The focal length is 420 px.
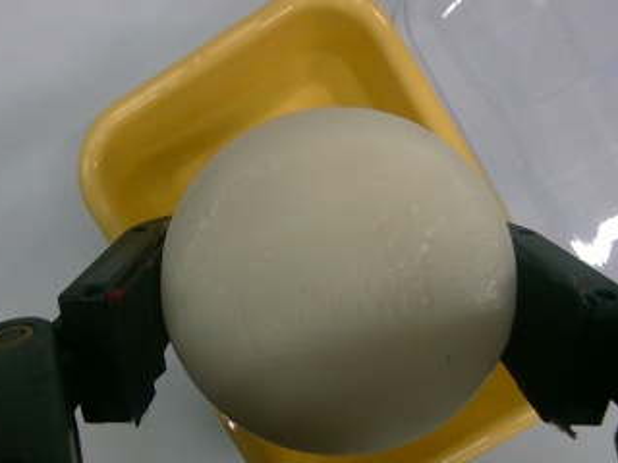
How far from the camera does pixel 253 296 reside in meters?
0.070

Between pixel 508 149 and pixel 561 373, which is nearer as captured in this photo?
pixel 561 373

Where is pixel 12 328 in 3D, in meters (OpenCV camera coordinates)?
(-0.048, 0.016, 0.065)

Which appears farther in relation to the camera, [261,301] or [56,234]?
[56,234]

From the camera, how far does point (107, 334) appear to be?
0.065 metres

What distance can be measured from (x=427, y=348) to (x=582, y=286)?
0.027m

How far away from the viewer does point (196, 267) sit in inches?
2.82

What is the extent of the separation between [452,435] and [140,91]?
0.126 meters

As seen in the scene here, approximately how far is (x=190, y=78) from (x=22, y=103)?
8.0 centimetres

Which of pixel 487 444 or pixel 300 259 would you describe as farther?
pixel 487 444

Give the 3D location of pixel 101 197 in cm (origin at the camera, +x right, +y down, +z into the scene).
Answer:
(-5.4, -0.9, 10.6)

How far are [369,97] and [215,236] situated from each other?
7.6 centimetres

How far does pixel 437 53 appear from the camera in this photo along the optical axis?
0.466 feet

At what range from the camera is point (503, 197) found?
0.474 ft

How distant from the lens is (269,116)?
0.132 m

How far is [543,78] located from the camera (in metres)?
0.143

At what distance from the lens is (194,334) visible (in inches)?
2.84

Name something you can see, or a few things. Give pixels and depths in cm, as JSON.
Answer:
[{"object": "white ball", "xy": [338, 280], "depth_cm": 6.9}, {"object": "yellow tray", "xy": [168, 124], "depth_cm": 11.7}]
